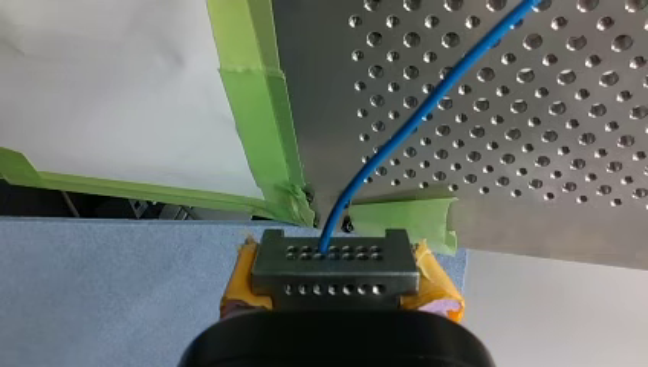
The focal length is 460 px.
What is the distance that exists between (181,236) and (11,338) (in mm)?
300

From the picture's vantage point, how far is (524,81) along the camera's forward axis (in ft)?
0.837

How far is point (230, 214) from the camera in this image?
0.447 metres

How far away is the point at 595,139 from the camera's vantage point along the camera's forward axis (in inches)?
10.62

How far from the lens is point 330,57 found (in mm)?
273

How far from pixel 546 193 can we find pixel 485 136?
2.55 inches

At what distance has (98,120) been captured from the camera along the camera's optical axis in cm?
37.6

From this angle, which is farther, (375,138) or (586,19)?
(375,138)

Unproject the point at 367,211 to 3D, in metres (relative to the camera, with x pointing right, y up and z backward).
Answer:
(0.033, -0.012, -0.362)

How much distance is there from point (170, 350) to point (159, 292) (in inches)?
3.96

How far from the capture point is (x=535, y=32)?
23.3cm

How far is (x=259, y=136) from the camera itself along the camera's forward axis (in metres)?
0.337

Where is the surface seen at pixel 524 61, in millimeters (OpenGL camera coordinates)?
(106, 72, -246)

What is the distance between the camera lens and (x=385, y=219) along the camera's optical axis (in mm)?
355

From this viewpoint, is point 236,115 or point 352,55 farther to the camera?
point 236,115

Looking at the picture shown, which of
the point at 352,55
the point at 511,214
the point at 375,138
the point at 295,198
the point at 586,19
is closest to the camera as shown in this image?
the point at 586,19

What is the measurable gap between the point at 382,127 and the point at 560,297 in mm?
393

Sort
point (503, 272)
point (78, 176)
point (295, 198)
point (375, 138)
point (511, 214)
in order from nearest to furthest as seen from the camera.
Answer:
point (375, 138) → point (511, 214) → point (295, 198) → point (78, 176) → point (503, 272)

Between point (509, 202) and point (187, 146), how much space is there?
0.248m

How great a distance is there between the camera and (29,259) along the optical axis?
47.0cm

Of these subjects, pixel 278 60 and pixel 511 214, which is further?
pixel 511 214

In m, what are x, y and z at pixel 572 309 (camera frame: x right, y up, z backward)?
(0.304, -0.140, -0.571)

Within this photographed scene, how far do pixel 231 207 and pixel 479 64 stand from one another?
253mm
